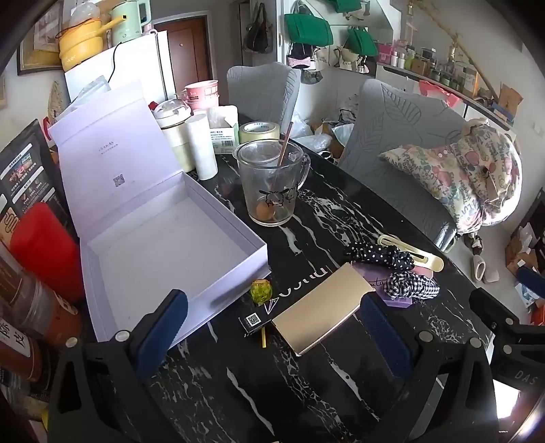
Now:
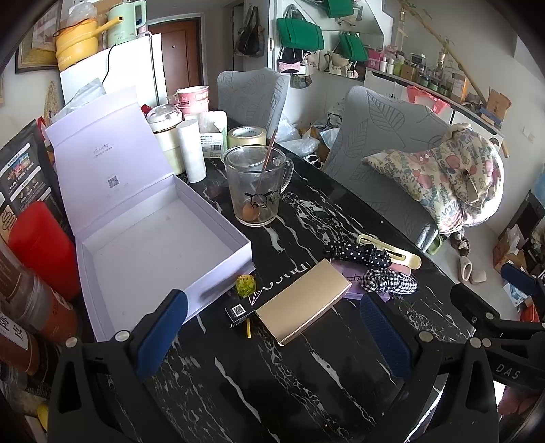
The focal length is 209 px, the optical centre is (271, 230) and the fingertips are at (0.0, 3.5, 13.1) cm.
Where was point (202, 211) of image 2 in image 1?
[213, 210]
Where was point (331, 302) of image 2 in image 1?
[353, 310]
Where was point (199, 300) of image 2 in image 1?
[210, 307]
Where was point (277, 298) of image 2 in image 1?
[295, 305]
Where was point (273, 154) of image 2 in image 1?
[289, 148]
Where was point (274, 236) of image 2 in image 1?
[291, 237]
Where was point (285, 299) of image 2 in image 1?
[304, 307]
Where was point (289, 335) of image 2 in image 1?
[308, 346]
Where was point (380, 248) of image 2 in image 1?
[403, 250]
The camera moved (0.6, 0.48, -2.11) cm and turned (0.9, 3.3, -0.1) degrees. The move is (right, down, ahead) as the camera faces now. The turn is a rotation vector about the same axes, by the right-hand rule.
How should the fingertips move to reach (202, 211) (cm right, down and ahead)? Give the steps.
Match in image 1: (213, 210)
Lens distortion: small
With the camera's turn undone = (213, 210) rotated by (-0.9, -3.3, 0.1) degrees = (200, 213)
Disparity in x = 200 − 202 = -2 px, too small to triangulate
Depth ≈ 31.6 cm
Right of the camera ≈ -10.9 cm
Down from the camera ≈ -3.0 cm
From the fingertips = (right, down, depth) − fingertips = (-10.9, -3.0, 31.6) − (0.0, 3.5, 13.1) = (-10.9, -6.5, 18.5) cm
Between the fingers? no
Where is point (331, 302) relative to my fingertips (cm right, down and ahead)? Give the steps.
Match in image 1: (353, 310)
Lens distortion: too large to triangulate
Depth ≈ 20.6 cm
Right of the camera ≈ 6.3 cm
Down from the camera ≈ 7.6 cm
From the fingertips = (right, down, depth) − fingertips = (6.3, 7.6, 20.6) − (0.0, 3.5, 13.1) = (6.3, 4.1, 7.5) cm
Between the fingers? no
